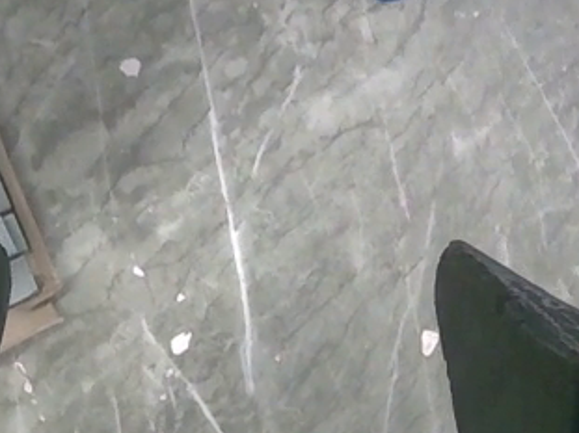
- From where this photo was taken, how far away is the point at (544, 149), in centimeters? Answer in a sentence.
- The distance between the lens and the point at (544, 149) is 36.4cm.
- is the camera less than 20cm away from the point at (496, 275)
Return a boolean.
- True
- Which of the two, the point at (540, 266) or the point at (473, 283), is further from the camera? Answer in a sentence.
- When the point at (540, 266) and the point at (473, 283) are compared by camera distance, the farther is the point at (540, 266).
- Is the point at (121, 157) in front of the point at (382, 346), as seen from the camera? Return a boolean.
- True
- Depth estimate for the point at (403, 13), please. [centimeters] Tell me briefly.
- The camera is separated from the point at (403, 13) by 32.7cm.
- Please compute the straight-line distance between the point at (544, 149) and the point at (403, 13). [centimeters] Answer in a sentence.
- The direct distance between the point at (544, 149) and the point at (403, 13) works out to 9.4cm.
